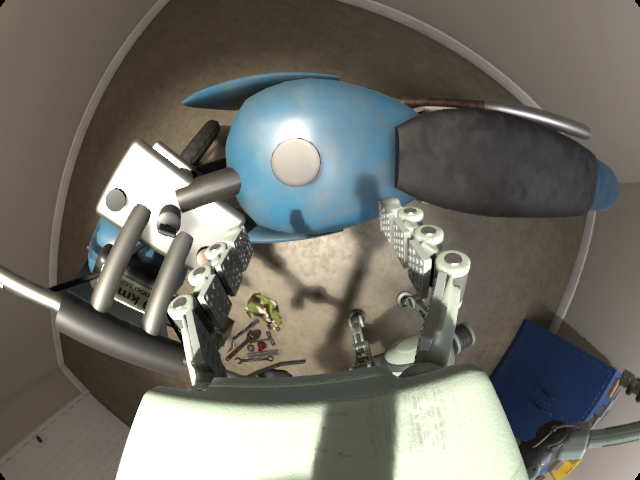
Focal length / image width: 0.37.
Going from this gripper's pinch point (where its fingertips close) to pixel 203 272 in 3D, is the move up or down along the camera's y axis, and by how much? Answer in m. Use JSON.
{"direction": "down", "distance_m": 0.020}

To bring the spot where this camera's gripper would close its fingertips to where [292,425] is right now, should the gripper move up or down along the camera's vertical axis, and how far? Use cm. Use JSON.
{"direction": "down", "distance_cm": 3.6}

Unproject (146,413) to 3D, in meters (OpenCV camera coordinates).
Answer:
(-0.040, 0.040, 0.034)

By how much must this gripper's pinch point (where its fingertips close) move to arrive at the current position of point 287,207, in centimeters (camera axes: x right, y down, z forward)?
(-4.2, -4.3, 18.7)

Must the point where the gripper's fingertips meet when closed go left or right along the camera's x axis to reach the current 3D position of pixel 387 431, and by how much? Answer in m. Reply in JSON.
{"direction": "right", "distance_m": 0.016}

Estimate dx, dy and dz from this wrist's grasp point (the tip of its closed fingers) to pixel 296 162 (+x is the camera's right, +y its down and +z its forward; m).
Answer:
(-0.024, -0.092, 0.133)

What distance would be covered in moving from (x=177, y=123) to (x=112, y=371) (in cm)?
220.9

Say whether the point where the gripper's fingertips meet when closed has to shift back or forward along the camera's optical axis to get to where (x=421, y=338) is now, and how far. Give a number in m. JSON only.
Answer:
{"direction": "back", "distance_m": 0.090}

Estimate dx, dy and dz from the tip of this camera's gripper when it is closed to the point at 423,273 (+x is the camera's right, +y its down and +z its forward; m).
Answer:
(0.047, 0.017, -0.059)

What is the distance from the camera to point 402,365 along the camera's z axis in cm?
59.7

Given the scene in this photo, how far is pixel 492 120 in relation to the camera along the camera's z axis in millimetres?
347

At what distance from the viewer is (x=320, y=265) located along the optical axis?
123.4cm

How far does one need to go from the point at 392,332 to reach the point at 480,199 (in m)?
1.058

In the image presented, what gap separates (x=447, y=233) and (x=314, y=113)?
1.178 meters

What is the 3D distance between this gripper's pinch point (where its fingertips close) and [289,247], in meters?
1.091

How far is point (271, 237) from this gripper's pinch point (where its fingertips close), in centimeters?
29.6

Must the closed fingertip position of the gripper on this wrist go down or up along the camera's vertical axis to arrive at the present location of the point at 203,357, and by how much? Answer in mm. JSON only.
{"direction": "down", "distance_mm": 43}

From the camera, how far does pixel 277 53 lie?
112.5 centimetres

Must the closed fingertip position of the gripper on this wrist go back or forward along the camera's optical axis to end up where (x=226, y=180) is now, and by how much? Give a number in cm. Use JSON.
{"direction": "forward", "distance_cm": 17.0}

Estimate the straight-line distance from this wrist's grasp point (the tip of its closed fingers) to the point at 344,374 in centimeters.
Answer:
10.9
